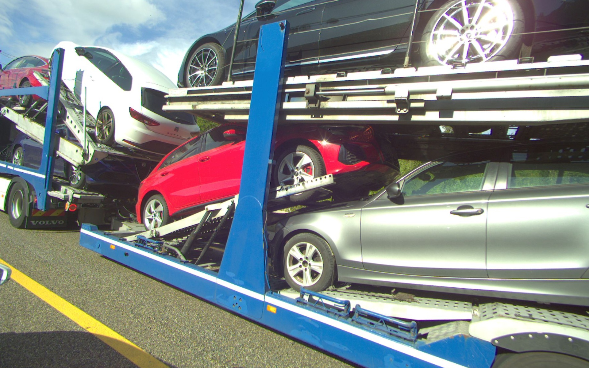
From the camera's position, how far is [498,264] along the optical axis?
2.31 meters

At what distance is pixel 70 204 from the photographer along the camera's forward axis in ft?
18.9

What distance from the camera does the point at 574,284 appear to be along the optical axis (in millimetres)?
2134

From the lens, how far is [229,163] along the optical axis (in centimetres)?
392

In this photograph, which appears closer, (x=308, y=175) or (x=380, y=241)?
(x=380, y=241)

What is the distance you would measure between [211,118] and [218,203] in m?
1.33

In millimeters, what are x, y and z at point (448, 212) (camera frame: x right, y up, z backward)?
(1271, -162, -2517)

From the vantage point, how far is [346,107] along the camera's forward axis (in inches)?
109

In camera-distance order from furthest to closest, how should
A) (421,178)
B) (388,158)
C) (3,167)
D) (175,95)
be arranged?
(3,167) > (175,95) > (388,158) > (421,178)

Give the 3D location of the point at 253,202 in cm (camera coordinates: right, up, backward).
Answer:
(-47, -11, -334)

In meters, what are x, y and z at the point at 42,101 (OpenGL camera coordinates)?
(-5.23, 1.81, -6.26)

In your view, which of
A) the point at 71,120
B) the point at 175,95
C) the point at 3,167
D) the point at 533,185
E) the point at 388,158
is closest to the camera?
the point at 533,185

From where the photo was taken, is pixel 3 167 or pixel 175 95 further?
pixel 3 167

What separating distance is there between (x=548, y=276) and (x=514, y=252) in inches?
9.5

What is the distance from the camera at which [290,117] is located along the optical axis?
296 cm

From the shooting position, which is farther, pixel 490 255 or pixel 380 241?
pixel 380 241

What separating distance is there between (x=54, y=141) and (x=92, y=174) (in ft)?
2.84

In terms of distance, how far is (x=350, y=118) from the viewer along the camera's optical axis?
2812 mm

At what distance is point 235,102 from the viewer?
11.6 ft

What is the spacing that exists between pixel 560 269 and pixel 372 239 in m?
1.35

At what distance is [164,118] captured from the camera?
5.36m

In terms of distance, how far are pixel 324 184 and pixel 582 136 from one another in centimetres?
198

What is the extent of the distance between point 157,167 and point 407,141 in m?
4.91
